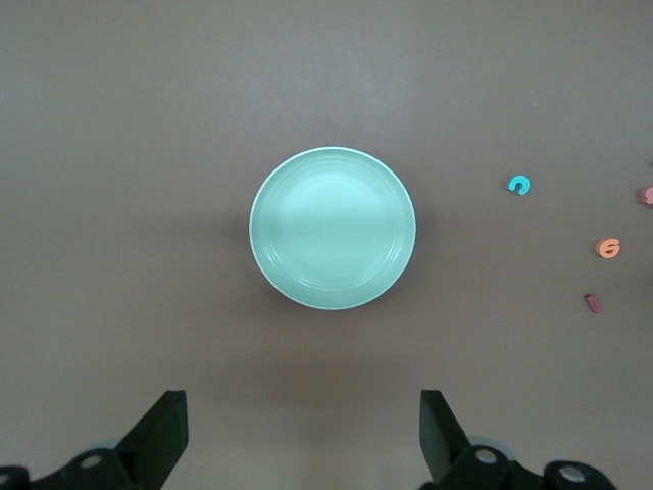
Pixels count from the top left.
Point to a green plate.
(333, 228)
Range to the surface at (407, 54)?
44.4 centimeters from the camera.
